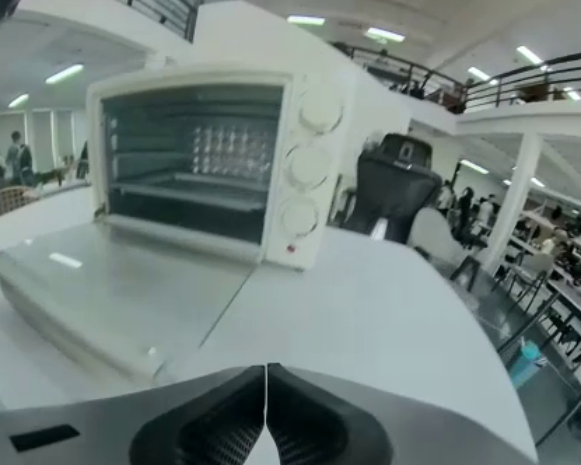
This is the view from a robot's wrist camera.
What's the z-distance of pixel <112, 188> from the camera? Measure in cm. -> 33.2 centimeters
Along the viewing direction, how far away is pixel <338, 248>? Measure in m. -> 0.457 meters
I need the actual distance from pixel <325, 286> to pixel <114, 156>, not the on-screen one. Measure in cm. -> 45.4 centimeters
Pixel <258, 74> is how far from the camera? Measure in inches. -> 8.9 inches
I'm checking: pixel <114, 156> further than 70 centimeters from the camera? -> no
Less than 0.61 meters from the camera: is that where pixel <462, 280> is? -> no
